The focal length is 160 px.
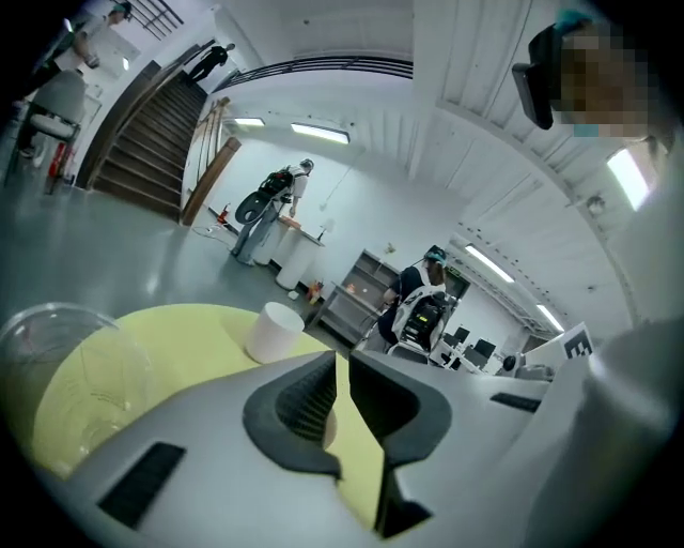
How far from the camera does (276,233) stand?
221.2 cm

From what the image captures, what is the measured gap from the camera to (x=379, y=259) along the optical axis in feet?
7.06

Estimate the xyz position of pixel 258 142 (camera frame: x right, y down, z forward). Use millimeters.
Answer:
(-2004, -3172, 3016)

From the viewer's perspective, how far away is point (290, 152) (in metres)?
2.75

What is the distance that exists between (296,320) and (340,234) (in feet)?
7.09

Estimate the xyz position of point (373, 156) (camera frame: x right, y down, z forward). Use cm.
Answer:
(54.6, -198.7, 236.2)

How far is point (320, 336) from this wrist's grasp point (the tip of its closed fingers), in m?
1.94

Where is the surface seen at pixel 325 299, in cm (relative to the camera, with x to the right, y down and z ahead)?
(-22.5, 35.8, 228.6)

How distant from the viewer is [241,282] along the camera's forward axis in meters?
1.44

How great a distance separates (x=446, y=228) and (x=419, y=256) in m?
0.60

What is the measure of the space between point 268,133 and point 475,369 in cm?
660.4

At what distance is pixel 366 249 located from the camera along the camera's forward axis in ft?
7.18

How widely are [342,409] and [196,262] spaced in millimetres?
1593

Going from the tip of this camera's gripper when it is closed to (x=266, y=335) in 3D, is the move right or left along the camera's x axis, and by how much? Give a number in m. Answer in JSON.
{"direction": "left", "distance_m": 0.131}

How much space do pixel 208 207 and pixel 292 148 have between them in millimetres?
2447

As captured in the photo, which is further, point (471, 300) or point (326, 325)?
point (471, 300)

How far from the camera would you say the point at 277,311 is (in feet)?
0.92

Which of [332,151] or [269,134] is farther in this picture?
[269,134]

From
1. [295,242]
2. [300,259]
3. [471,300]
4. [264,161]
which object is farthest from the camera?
[471,300]

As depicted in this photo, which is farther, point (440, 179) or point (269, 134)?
point (269, 134)

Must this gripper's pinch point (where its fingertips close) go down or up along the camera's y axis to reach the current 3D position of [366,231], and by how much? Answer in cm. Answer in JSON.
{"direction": "up", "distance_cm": 66.6}

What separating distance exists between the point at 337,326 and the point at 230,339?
2.02 meters

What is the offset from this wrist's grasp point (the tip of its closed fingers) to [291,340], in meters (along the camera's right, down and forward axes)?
(-0.095, 0.064, 0.155)

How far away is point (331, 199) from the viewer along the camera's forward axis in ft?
8.03

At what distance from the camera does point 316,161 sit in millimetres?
2596

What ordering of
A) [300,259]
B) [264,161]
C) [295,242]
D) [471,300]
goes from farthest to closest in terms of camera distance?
[471,300]
[264,161]
[295,242]
[300,259]

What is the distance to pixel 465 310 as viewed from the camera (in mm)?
3508
